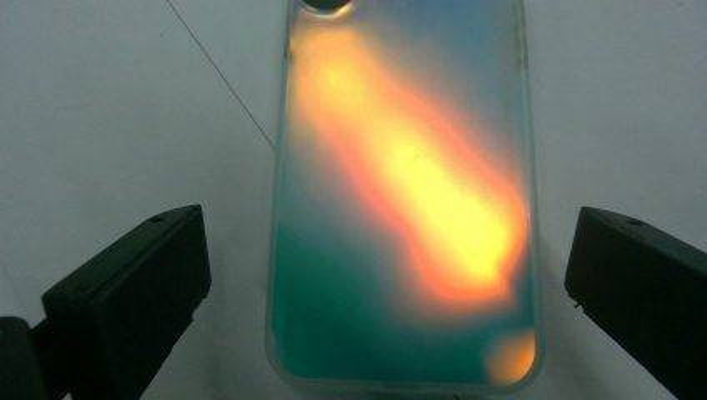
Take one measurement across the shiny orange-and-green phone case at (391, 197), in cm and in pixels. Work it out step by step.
Real size: about 7.9 cm
Edges: (274, 197), (534, 197)
Size in pixels = 534 - 274 = 260 px
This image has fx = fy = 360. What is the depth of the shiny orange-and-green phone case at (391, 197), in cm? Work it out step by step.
Distance from the camera = focal length * real size / size in pixels = 360 * 7.9 / 260 = 10.9 cm
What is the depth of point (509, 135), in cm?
11.3
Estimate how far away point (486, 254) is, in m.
0.106
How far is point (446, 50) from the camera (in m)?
0.119
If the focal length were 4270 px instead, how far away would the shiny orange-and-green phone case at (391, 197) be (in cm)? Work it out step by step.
Distance from the camera = focal length * real size / size in pixels = 4270 * 7.9 / 260 = 129.7 cm
